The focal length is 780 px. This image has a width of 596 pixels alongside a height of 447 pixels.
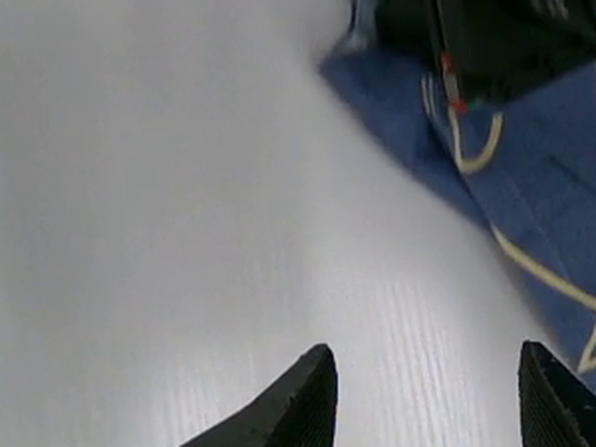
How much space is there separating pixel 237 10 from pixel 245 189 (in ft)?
0.225

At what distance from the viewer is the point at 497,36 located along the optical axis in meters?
0.218

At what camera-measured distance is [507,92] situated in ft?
0.770

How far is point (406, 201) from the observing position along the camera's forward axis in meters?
0.321

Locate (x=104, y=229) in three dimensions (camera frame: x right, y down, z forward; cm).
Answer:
(-7.1, 0.2, 30.0)

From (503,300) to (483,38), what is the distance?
0.487 feet

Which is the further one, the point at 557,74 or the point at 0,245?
the point at 0,245

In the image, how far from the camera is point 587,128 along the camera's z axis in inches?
12.93

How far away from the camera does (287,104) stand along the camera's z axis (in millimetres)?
312

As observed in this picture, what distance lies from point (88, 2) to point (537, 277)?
206 millimetres

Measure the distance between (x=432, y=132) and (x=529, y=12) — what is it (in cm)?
10.4

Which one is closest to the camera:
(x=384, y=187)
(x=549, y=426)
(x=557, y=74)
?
(x=549, y=426)

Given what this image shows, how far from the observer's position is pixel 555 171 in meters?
0.319

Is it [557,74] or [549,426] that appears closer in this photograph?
[549,426]

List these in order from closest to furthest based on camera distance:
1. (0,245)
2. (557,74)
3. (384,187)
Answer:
(557,74) → (0,245) → (384,187)

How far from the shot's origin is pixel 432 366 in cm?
32.5

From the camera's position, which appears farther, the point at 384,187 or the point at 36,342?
the point at 384,187

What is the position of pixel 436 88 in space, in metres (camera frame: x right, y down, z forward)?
(0.055, -0.054, 0.304)

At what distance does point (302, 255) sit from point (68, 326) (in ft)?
0.297

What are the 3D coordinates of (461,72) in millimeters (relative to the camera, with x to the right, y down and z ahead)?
(48, -45, 225)

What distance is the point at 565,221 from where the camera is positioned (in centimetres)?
31.9

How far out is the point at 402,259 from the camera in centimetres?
32.2

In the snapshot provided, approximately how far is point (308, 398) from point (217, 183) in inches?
7.70
